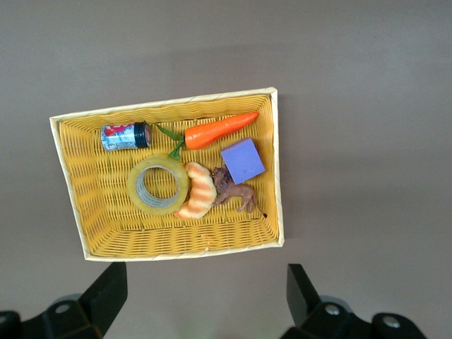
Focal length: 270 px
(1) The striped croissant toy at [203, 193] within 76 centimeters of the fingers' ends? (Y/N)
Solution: Y
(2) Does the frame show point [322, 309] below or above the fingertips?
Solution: below
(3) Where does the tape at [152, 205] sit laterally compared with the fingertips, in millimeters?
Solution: left by 127 millimeters
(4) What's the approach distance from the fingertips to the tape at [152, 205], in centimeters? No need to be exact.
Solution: 35 centimeters
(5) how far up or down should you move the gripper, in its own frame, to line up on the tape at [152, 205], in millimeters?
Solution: down by 46 millimeters
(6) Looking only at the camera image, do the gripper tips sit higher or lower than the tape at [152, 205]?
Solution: lower
